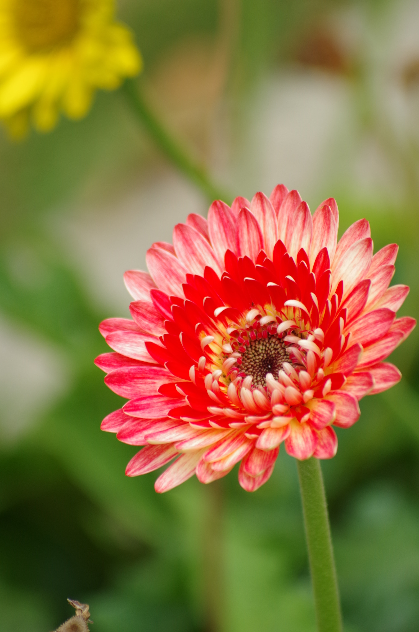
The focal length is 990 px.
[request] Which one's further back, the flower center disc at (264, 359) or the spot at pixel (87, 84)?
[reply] the spot at pixel (87, 84)
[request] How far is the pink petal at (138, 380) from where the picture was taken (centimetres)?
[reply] 27.8 cm
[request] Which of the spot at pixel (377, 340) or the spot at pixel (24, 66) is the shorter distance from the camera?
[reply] the spot at pixel (377, 340)
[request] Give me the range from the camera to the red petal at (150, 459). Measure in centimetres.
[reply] 26.7 cm
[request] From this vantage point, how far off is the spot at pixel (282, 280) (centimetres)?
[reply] 28.5 cm
